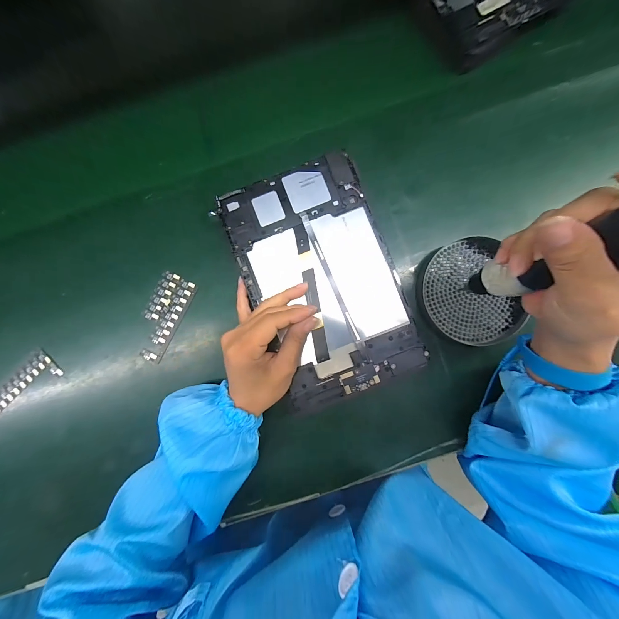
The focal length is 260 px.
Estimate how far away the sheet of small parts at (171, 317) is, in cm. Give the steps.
Edges: (182, 277), (141, 357)
True span ≈ 10.3 cm
Span in the image = √((182 - 141)² + (357 - 277)²) = 90 px
Depth = focal length · true span / span in the image = 260 · 10.3 / 90 = 29.8 cm
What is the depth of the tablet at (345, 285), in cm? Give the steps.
Edges: (280, 173), (365, 390)
True span ≈ 24.4 cm
Span in the image = √((365 - 280)² + (390 - 173)²) = 233 px
Depth = focal length · true span / span in the image = 260 · 24.4 / 233 = 27.2 cm
